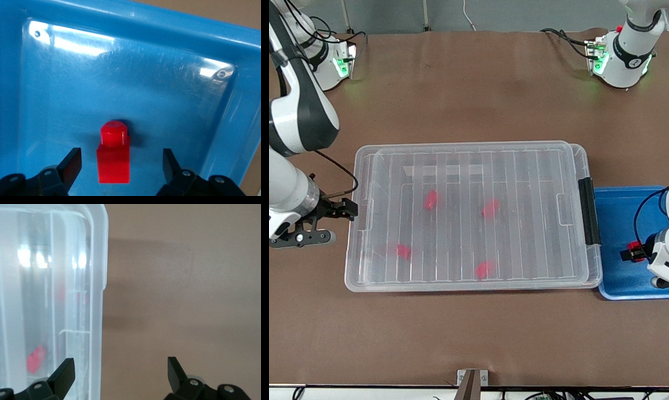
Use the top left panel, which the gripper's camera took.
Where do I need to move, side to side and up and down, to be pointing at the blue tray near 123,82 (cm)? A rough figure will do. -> 0cm to the right, then 8cm up
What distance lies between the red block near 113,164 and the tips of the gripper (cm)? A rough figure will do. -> 2cm
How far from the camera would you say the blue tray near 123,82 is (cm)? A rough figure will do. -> 16cm
